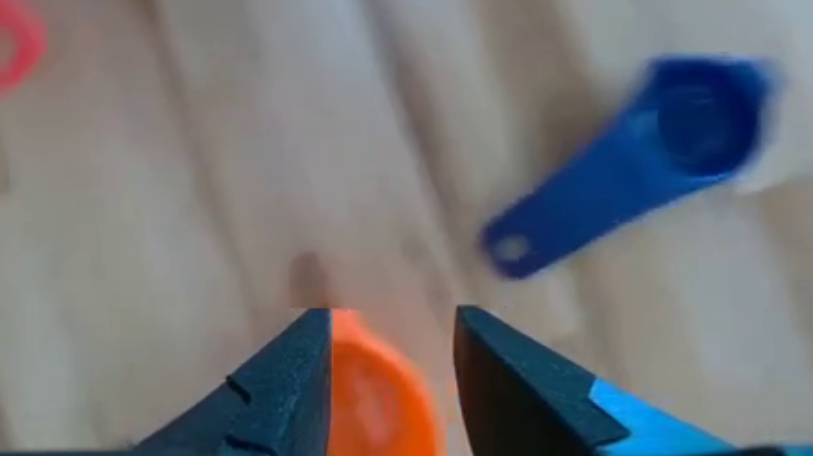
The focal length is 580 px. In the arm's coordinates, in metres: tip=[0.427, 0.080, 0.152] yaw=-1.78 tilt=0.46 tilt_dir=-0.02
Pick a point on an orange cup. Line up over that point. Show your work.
Orange cup: pixel (387, 440)
Where the gripper would land: (400, 302)
Offset right in the image ≈ -0.006 m
Offset up in the image ≈ -0.054 m
Image right, in the arm's axes = (cos(yaw), sin(yaw)) = (cos(-1.78), sin(-1.78)) = (-0.208, -0.978)
Image up, in the arm's axes = (-sin(yaw), cos(yaw)) = (0.978, -0.208)
Move = offset right * image right + offset up * image up = -0.006 * (-0.208, -0.978) + (-0.054) * (0.978, -0.208) = (-0.052, 0.017) m
Goal = tip + move = (0.427, 0.080) + (-0.052, 0.017) = (0.375, 0.097) m
Length of the move = sqrt((-0.052)^2 + 0.017^2) = 0.055 m
Already lined up (within 0.02 m)? 0.055 >= 0.02, so no
